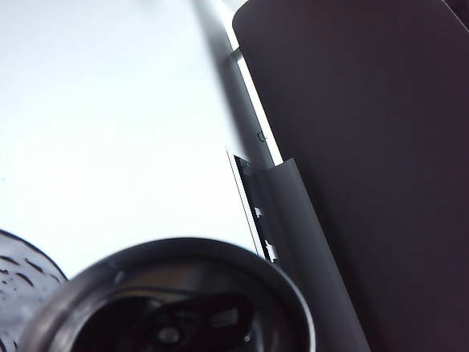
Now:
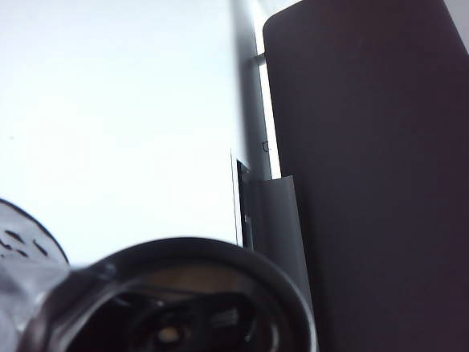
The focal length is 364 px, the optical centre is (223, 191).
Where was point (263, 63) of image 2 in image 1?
[241, 58]
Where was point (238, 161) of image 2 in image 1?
[235, 156]
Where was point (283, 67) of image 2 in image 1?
[261, 55]
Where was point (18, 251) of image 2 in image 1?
[15, 273]
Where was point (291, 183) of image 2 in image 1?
[293, 166]
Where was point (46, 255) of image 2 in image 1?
[41, 272]
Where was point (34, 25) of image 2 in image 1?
[2, 69]
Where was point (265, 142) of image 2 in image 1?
[260, 132]
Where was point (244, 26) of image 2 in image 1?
[213, 26]
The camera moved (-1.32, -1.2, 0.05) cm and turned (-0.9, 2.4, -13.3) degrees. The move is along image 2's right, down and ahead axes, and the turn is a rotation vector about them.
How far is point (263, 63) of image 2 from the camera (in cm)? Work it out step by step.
Same point in image 1: (241, 58)
Lens distortion: small
With the camera's turn undone = (241, 58) rotated by (0.9, -2.4, 13.3) degrees = (257, 58)
Parallax in x = 257 - 263 = -6 px, too small to triangulate
Depth ≈ 77.4 cm
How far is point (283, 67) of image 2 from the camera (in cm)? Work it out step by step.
Same point in image 1: (261, 55)
Lens distortion: small
With the camera's turn undone = (261, 55) rotated by (0.9, -2.4, 13.3) degrees = (277, 60)
Parallax in y = 60 - 67 = -7 px, too small to triangulate
Depth ≈ 71.4 cm
